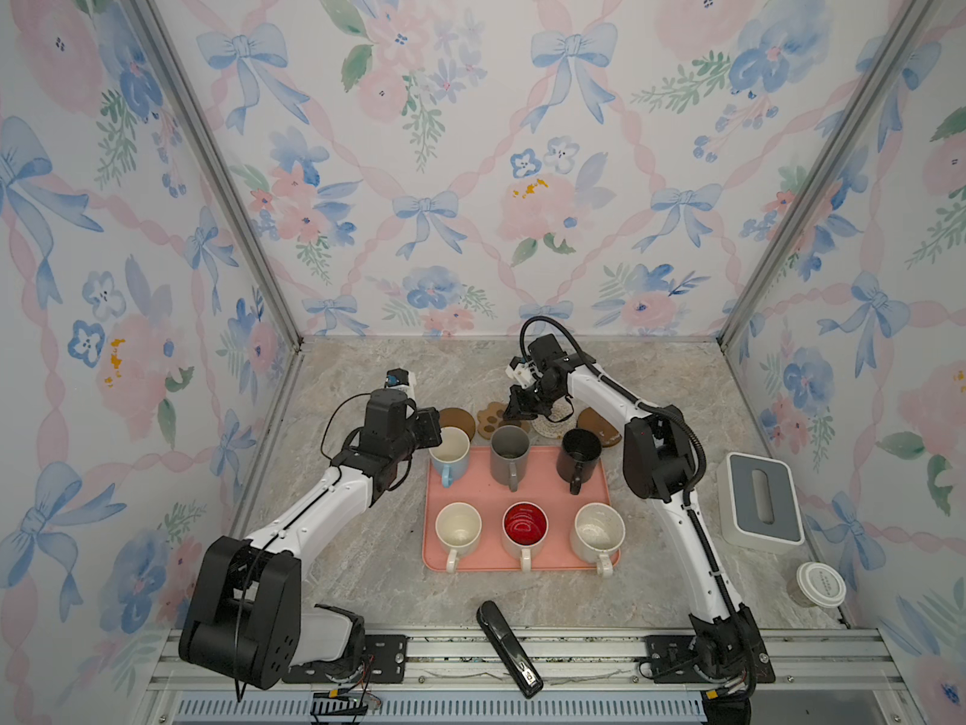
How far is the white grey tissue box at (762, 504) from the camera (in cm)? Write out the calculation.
Actual size ≈ 19.3 cm
Endpoints: (762, 456), (762, 551)
Size in pixels = 551 − 456 = 95 px
Focal length ≈ 450 px
Depth = focal length × actual size ÷ size in pixels = 450 × 19.3 ÷ 95 = 91.4 cm
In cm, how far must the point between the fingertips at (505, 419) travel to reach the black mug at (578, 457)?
19.4
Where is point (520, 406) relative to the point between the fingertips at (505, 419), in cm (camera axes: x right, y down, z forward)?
2.8, -3.6, -9.9
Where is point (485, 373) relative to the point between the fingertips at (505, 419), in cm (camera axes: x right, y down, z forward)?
-4.7, -11.0, 9.7
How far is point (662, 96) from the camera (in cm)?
82.0
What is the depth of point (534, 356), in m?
0.94
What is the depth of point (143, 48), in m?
0.72
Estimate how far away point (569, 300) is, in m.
1.18
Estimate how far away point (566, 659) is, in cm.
77.0
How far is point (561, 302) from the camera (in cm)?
117.8
